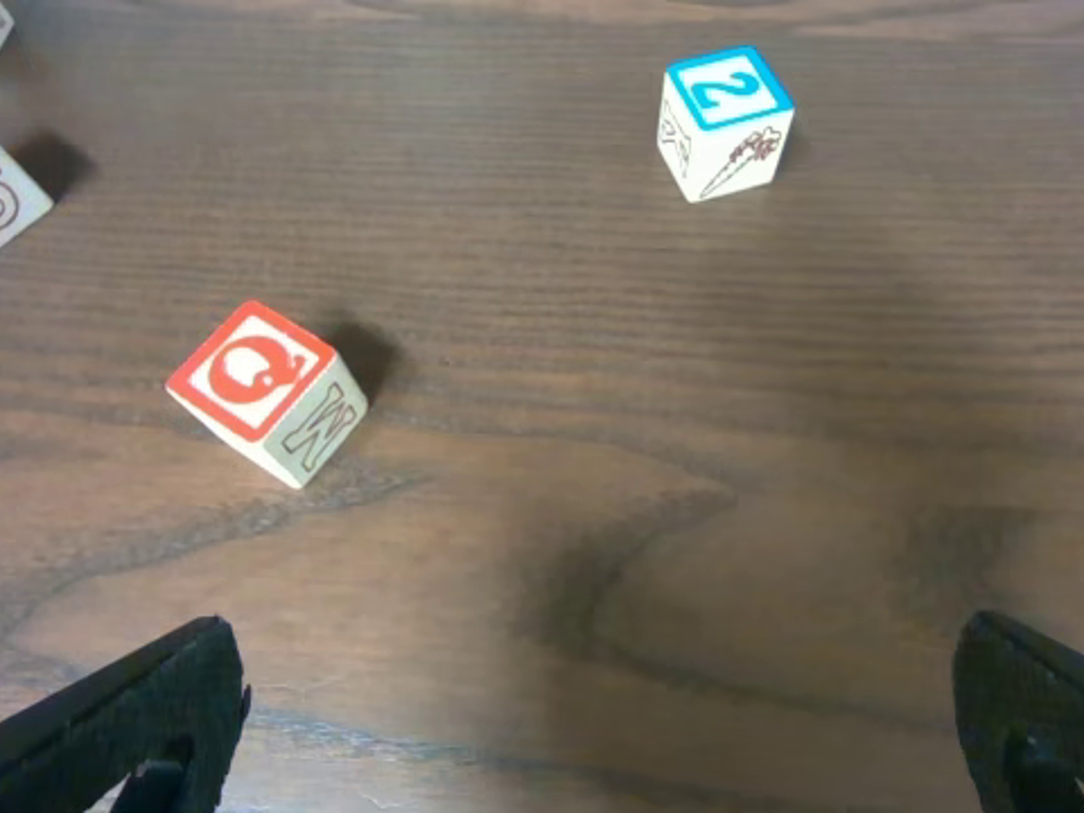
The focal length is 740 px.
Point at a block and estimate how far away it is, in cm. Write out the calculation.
Position in the image: (726, 109)
Opposite edges: (706, 56), (743, 189)
Apparent size = sqrt((743 - 706)^2 + (189 - 56)^2) = 138 px
True size: about 4.0 cm
Distance = focal length * true size / apparent size = 740 * 4.0 / 138 = 21.4 cm
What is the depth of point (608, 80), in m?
0.256
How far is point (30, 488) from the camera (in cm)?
19.1
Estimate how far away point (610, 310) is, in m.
0.215
